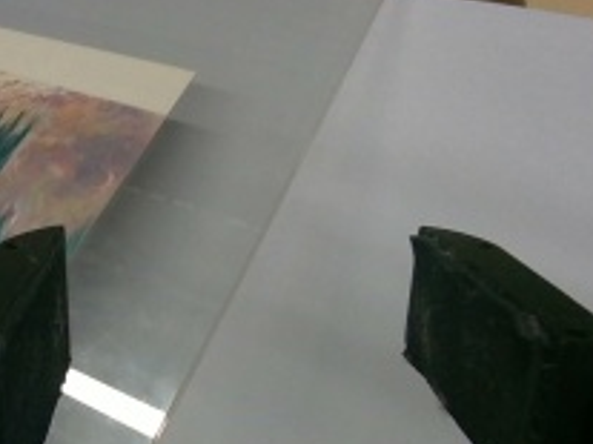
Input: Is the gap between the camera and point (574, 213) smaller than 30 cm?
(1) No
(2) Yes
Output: 2
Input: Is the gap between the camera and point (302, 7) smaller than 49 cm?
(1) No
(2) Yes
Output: 2
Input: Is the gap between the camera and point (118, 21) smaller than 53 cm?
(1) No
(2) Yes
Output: 2
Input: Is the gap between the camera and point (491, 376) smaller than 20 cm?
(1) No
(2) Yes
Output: 2
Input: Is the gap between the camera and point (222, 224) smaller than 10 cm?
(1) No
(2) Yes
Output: 1
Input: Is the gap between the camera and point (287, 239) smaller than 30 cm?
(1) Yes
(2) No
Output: 1
